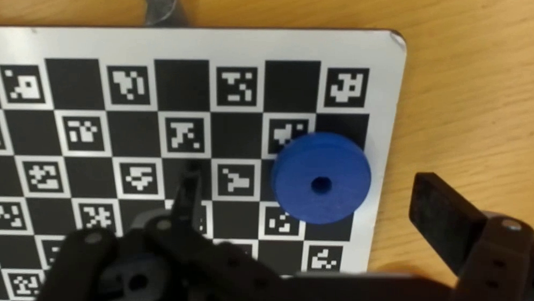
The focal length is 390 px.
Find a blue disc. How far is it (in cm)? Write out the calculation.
Pixel: (321, 170)
Opposite edges: (271, 178), (370, 178)
Size in pixels = 370 - 271 = 99 px
Actual size ~ 3.7 cm
Depth = focal length * actual size / size in pixels = 390 * 3.7 / 99 = 14.6 cm
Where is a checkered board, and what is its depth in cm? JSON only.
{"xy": [53, 121], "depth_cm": 15.3}
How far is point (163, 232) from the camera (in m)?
0.111
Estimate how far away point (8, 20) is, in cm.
15.8
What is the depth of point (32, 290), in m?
0.190
